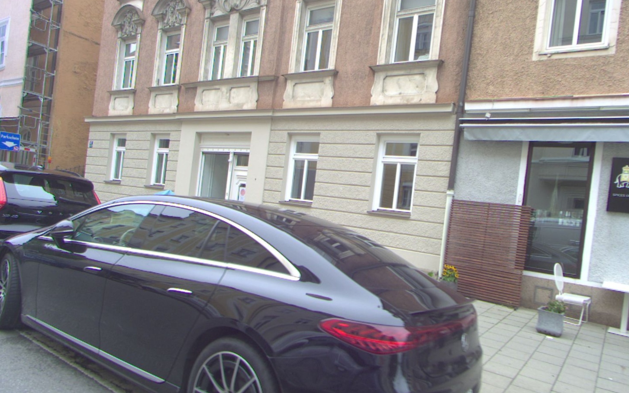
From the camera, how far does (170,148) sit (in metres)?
14.7

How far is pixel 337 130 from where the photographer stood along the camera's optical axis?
10.7m

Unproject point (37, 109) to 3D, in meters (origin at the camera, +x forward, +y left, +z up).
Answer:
(20.83, 12.71, 3.83)

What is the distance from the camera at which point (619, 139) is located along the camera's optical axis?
6.90 meters

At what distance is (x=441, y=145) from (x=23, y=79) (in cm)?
1805

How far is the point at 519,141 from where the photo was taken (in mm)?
8104

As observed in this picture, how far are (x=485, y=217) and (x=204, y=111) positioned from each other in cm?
908

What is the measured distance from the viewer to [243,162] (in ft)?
44.6

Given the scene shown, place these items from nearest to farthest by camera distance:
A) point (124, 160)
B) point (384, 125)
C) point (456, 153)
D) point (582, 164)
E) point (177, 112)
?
point (456, 153)
point (384, 125)
point (582, 164)
point (177, 112)
point (124, 160)

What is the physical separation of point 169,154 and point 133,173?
2177 mm

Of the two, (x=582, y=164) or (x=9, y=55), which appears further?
(x=9, y=55)

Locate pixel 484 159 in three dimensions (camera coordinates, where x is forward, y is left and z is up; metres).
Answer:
(8.49, -3.45, 0.72)

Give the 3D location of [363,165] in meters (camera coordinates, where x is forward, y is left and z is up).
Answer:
(10.14, -1.18, 0.69)

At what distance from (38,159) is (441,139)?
58.3 feet

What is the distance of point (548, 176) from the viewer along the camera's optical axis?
1267cm

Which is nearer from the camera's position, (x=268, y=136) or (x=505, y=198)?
(x=505, y=198)

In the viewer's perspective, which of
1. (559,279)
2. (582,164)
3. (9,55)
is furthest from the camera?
(9,55)

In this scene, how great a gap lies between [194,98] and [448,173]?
8.84 metres

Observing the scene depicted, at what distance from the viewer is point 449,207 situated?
28.5 ft

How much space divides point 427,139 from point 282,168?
4.17m

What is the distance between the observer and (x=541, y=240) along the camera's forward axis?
7766 millimetres

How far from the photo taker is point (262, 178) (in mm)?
12022

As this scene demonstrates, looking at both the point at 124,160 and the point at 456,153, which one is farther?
the point at 124,160
